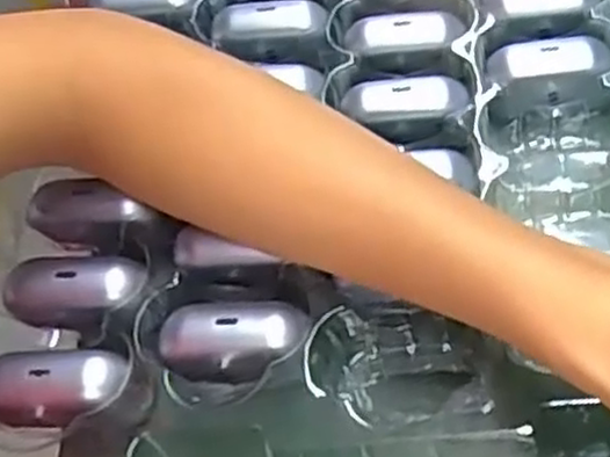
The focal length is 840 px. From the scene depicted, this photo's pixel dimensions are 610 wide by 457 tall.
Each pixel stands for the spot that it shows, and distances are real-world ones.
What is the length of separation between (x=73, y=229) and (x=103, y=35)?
9.5 cm

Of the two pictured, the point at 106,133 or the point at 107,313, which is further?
the point at 107,313

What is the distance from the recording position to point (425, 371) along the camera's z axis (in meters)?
0.342

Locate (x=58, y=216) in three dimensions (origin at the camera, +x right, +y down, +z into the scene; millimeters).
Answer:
(-102, -7, 384)

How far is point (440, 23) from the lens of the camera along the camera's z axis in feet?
1.262

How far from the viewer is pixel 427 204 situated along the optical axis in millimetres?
271

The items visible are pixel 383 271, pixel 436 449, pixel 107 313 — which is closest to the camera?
pixel 383 271

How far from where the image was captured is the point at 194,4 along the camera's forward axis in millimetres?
424

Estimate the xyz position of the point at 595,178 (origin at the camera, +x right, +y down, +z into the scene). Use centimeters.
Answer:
(12.8, -2.1, 35.7)

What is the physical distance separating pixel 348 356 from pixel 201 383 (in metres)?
0.056

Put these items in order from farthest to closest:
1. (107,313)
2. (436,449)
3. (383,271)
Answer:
1. (107,313)
2. (436,449)
3. (383,271)

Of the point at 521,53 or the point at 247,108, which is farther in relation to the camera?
the point at 521,53

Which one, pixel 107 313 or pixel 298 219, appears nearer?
pixel 298 219

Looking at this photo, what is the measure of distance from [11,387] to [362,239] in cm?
14.8

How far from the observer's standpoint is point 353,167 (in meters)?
0.287

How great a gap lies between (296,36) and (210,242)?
0.388 ft

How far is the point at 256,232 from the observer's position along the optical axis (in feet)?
1.047

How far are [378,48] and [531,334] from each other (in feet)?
0.615

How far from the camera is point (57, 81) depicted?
31.6 cm

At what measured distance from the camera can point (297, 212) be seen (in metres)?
0.299

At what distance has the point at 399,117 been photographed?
370 mm

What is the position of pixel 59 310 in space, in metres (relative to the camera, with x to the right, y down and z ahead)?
(-0.095, 0.030, 0.364)

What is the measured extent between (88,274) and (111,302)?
1.4cm
